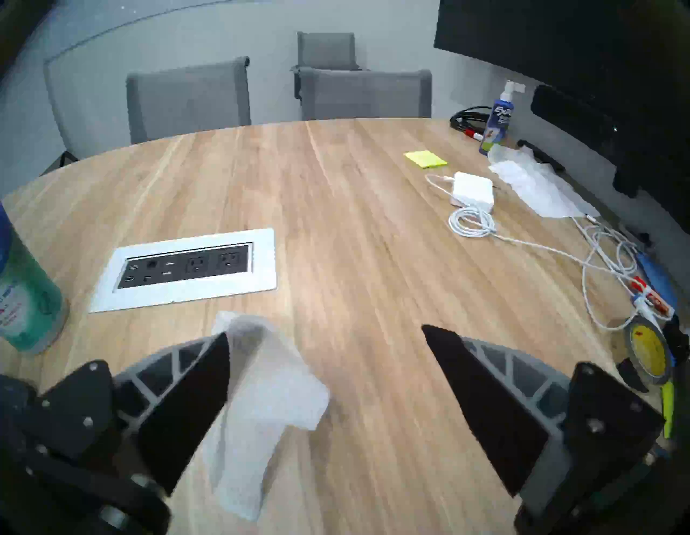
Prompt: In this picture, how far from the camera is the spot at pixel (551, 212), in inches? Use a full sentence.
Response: The range from the camera to the spot at pixel (551, 212) is 18.5 in.

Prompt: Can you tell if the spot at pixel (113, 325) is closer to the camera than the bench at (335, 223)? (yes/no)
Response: Yes

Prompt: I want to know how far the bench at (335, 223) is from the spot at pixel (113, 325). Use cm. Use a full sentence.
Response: The bench at (335, 223) and the spot at pixel (113, 325) sit about 32.9 cm from each other.

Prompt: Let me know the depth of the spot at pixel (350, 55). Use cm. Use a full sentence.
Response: Seen from the camera, the spot at pixel (350, 55) lies at a depth of 194.9 cm.

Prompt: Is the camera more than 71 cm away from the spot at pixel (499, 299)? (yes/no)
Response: No

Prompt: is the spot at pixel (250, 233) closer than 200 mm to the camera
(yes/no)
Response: No

